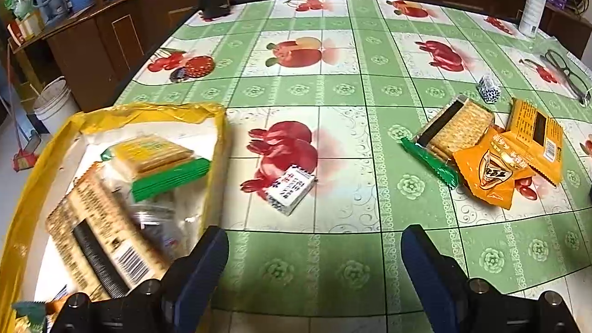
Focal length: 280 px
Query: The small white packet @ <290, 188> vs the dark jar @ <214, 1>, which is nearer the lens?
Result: the small white packet
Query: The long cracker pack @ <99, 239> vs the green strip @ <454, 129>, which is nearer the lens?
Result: the long cracker pack
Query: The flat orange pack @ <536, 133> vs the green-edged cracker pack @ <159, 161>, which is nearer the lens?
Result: the green-edged cracker pack
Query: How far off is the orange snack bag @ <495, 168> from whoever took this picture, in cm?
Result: 19.5cm
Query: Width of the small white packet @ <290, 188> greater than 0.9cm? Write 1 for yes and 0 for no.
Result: 1
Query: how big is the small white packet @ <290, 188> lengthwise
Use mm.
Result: 35mm
